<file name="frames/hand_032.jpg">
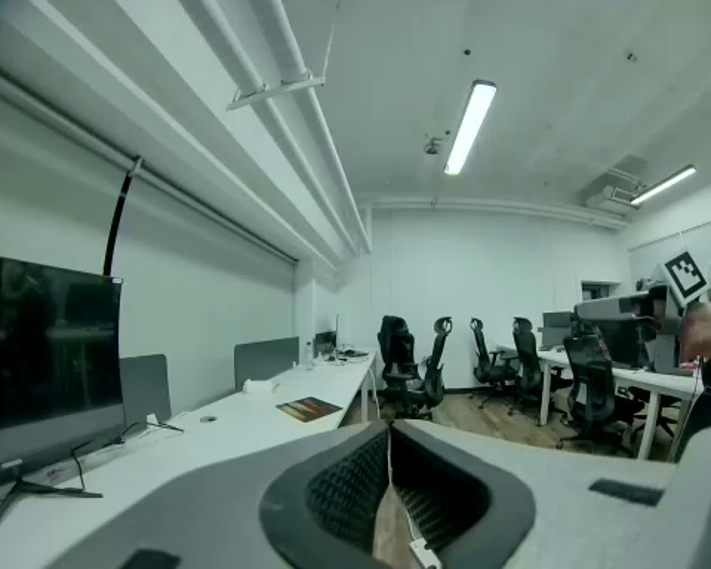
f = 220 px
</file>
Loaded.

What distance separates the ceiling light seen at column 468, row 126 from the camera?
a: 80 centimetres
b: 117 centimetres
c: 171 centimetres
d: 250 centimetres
c
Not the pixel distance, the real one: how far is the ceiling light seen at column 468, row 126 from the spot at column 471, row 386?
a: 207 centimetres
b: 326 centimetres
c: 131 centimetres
b
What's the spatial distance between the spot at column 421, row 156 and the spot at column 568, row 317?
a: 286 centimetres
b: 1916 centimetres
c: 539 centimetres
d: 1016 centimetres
a
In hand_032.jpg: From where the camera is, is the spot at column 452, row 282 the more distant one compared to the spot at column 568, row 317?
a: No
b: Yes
b
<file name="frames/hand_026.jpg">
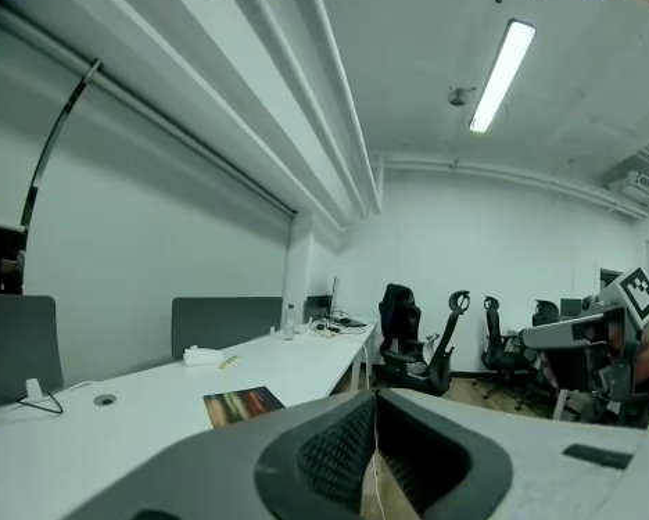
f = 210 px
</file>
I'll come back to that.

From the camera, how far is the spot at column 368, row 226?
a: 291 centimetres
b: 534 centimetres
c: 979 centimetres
a
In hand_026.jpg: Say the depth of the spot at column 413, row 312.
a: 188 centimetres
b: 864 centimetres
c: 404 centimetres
a
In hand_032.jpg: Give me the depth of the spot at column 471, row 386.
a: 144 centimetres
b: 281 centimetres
b
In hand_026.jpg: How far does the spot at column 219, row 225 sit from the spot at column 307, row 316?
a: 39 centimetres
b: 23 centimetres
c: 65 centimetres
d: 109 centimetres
d
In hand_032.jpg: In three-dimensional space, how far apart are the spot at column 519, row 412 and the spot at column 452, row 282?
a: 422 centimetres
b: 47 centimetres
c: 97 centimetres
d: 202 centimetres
d
